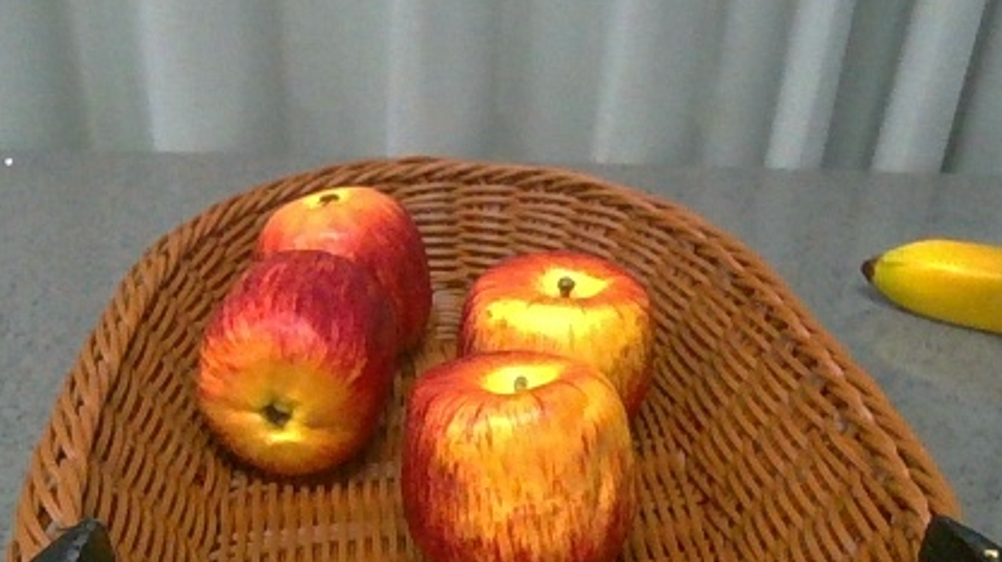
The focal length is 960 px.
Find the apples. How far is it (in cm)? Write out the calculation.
Location: (517, 476)
Edges: (402, 476), (635, 476)
Size in pixels = 635 - 402 = 233 px
True size ≈ 6.5 cm
Depth = focal length * true size / size in pixels = 960 * 6.5 / 233 = 26.8 cm
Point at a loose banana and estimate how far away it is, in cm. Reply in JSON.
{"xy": [993, 287], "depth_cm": 44.2}
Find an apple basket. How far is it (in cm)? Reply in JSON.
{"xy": [777, 464], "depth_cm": 29.8}
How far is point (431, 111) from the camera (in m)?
0.648
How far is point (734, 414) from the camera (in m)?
0.329
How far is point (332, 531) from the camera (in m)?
0.311
